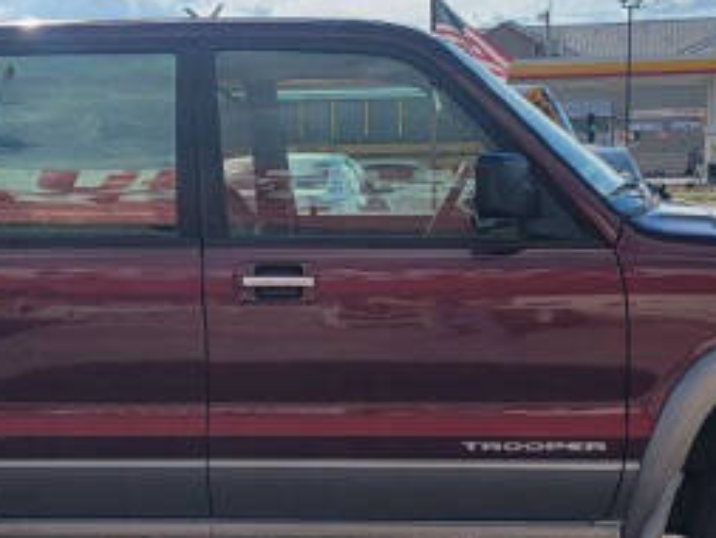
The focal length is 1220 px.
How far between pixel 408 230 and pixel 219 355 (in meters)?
0.65

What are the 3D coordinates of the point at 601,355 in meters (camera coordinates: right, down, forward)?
(0.68, 0.24, 3.41)

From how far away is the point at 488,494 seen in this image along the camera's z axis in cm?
347

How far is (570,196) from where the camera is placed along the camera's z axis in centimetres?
348

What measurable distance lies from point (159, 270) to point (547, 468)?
1.23 metres

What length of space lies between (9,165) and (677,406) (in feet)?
6.68

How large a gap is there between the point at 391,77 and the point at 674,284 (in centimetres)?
103

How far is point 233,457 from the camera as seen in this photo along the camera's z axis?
349cm

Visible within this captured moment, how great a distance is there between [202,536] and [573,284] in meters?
1.30

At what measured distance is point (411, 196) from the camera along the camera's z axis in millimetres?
3548

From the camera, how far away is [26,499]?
358 cm

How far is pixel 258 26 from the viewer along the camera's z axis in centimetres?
368

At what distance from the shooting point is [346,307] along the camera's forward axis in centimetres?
342

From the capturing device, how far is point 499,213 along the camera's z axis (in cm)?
333

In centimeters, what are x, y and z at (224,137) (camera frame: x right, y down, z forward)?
(-39, -39, 359)

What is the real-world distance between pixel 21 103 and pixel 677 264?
6.44 feet

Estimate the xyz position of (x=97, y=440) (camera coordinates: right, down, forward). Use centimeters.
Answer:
(-75, 50, 350)

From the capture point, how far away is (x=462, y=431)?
3443mm
